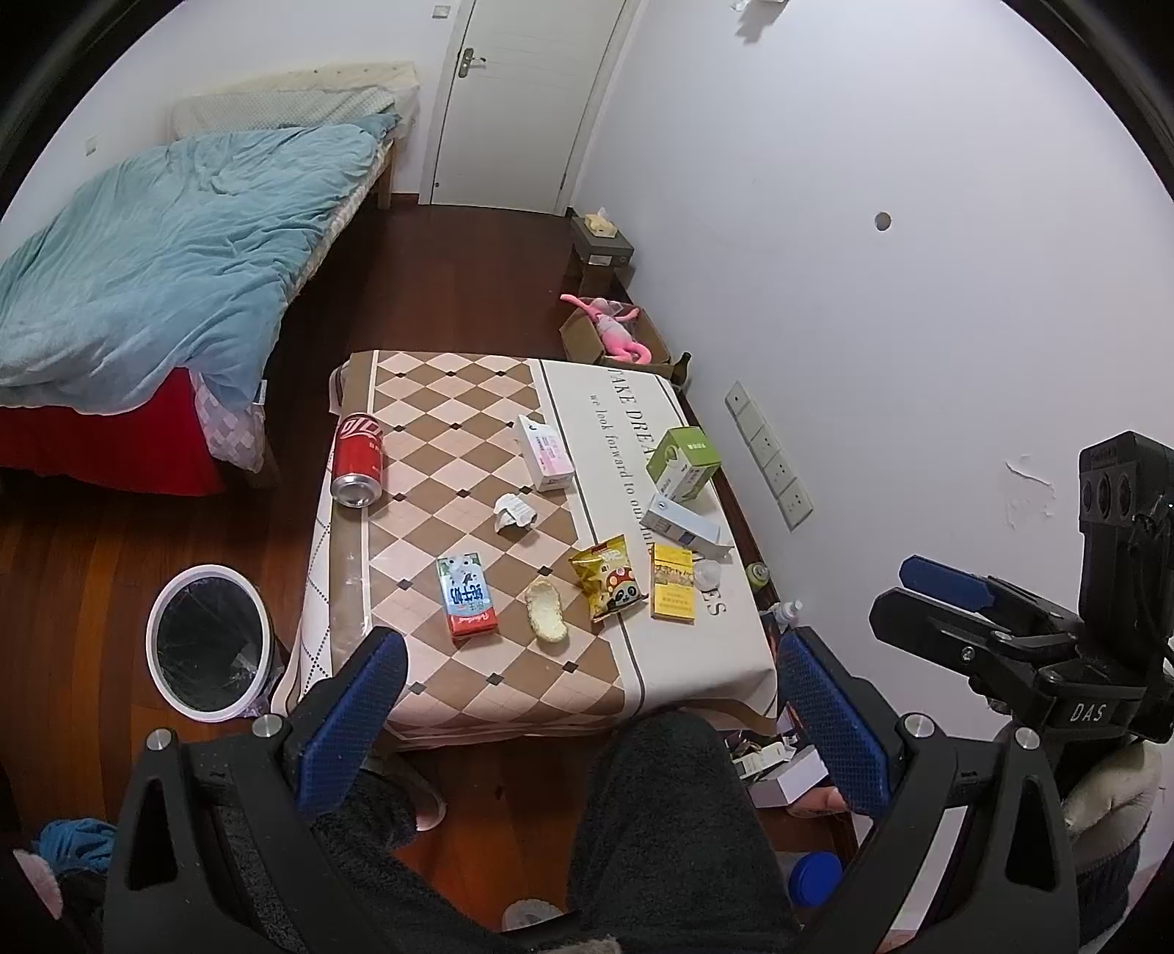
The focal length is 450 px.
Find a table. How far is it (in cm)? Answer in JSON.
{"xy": [353, 588], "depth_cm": 44.5}
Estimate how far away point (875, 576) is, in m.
0.79
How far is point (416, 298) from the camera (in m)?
1.52
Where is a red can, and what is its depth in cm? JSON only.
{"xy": [360, 459], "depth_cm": 47.4}
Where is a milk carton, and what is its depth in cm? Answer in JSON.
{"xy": [467, 595], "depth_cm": 45.0}
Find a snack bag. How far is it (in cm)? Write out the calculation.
Position in the image: (611, 578)
Opposite edges: (594, 545), (619, 611)
Size in pixels = √((619 − 594)² + (611 − 545)²) = 71 px
Real size ≈ 8.1 cm
Distance = focal length × real size / size in pixels = 450 × 8.1 / 71 = 51.3 cm
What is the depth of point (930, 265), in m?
0.60
